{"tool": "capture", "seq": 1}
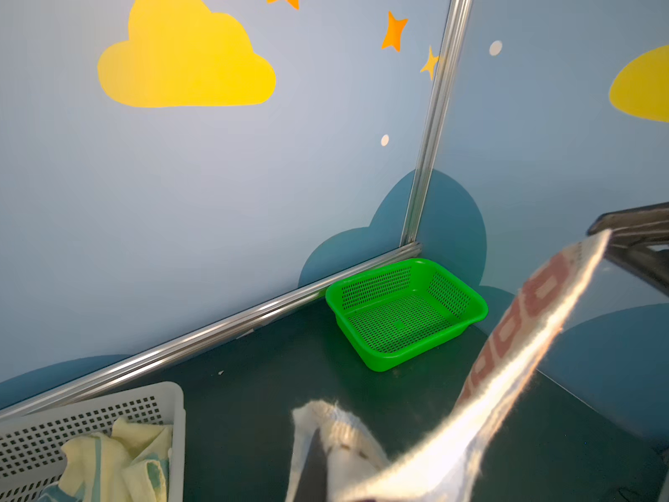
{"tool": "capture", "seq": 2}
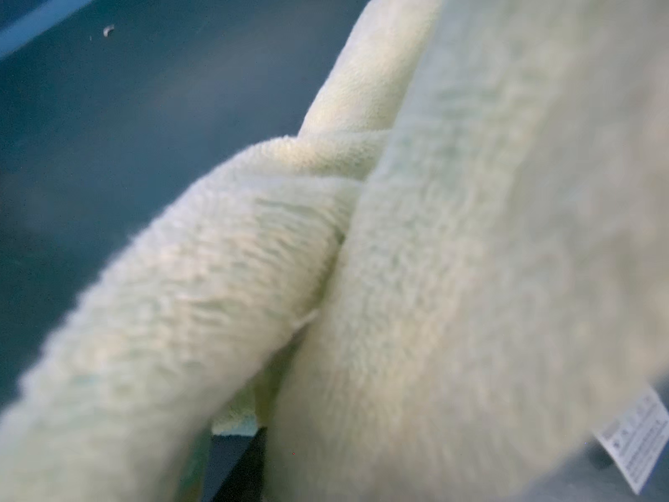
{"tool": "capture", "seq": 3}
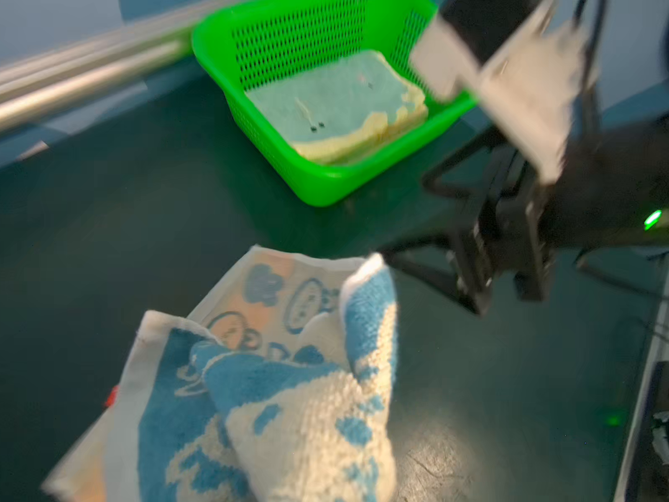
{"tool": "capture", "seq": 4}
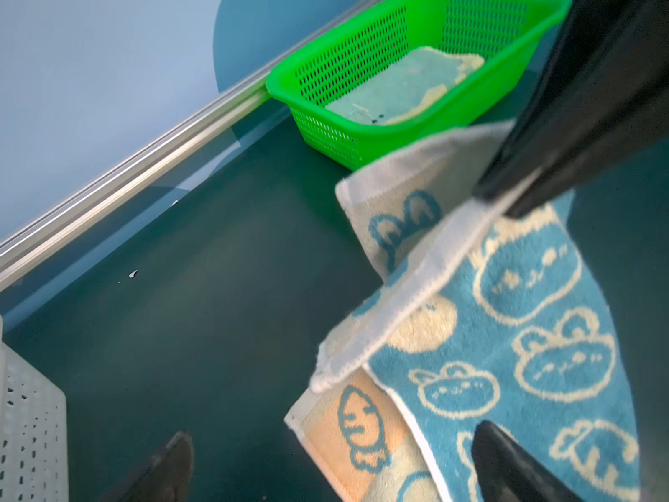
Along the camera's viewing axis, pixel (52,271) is 36 cm out.
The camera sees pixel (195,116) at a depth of 38 cm.
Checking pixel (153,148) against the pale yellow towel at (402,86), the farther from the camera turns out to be the pale yellow towel at (402,86).
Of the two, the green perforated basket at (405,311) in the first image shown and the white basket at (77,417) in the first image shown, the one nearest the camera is the white basket.
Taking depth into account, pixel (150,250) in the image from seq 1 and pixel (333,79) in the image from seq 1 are 46 cm apart.
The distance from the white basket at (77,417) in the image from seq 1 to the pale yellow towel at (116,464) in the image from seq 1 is 10 cm.
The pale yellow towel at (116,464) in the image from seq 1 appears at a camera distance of 39 cm.
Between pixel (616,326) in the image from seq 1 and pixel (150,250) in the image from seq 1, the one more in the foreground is pixel (150,250) in the image from seq 1.
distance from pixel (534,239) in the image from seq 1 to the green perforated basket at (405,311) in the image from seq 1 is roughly 35 cm
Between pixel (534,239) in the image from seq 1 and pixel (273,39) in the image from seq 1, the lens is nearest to pixel (273,39) in the image from seq 1.
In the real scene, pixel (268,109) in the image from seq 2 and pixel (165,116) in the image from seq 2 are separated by 8 cm, point to point.
